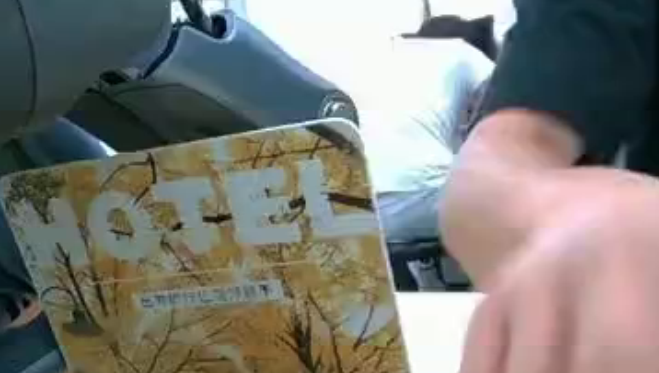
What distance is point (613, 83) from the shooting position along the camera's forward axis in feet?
1.852

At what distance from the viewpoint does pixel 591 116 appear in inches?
22.01

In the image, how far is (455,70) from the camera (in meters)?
2.050

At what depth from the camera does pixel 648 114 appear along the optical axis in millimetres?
594

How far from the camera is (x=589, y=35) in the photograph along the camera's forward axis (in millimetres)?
568

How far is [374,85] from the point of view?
208.2 cm

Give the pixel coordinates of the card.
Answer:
(231, 340)

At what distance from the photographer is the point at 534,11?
1.925 ft
